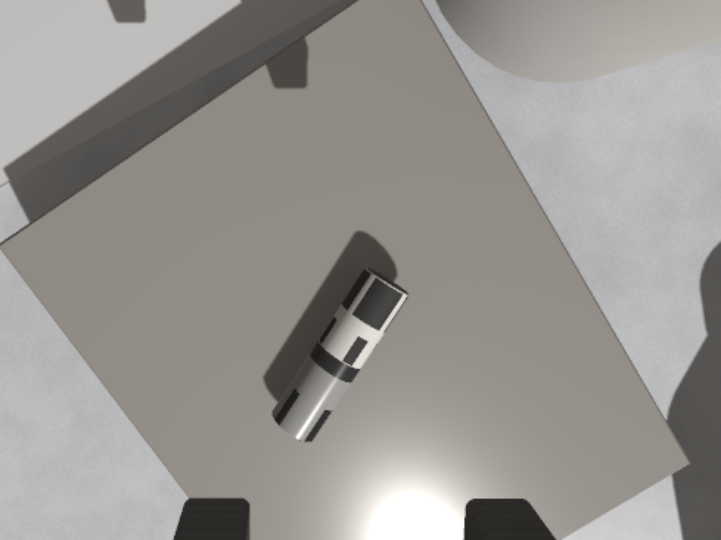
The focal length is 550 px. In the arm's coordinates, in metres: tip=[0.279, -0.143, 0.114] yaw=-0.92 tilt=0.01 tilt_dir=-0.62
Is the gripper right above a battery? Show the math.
Battery: at (338, 354)
Going straight down, the gripper lands at: (320, 354)
Offset right in the picture ≈ 0.005 m
Offset up in the picture ≈ 0.001 m
Picture right, in the arm's axes = (cos(yaw), sin(yaw)) = (cos(-0.92), sin(-0.92)) = (0.606, -0.796)
Picture up, in the arm's axes = (-sin(yaw), cos(yaw)) = (0.796, 0.606)
Move = offset right × picture right + offset up × picture up = 0.005 × (0.606, -0.796) + 0.001 × (0.796, 0.606) = (0.004, -0.003) m
New position = tip + move = (0.279, -0.143) + (0.004, -0.003) = (0.283, -0.146) m
Distance to move = √(0.004² + (-0.003)²) = 0.005 m
Lined up (within 0.02 m)? 0.005 < 0.02, so yes
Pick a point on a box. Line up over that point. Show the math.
Box: at (270, 261)
Going straight down, the gripper lands at: (320, 354)
Offset right in the picture ≈ -0.014 m
Offset up in the picture ≈ 0.025 m
Picture right, in the arm's axes = (cos(yaw), sin(yaw)) = (cos(-0.92), sin(-0.92)) = (0.606, -0.796)
Picture up, in the arm's axes = (-sin(yaw), cos(yaw)) = (0.796, 0.606)
Move = offset right × picture right + offset up × picture up = -0.014 × (0.606, -0.796) + 0.025 × (0.796, 0.606) = (0.011, 0.026) m
New position = tip + move = (0.279, -0.143) + (0.011, 0.026) = (0.290, -0.117) m
Distance to move = √(0.011² + 0.026²) = 0.028 m
Lined up already (within 0.02 m)? 0.028 ≥ 0.02, so no
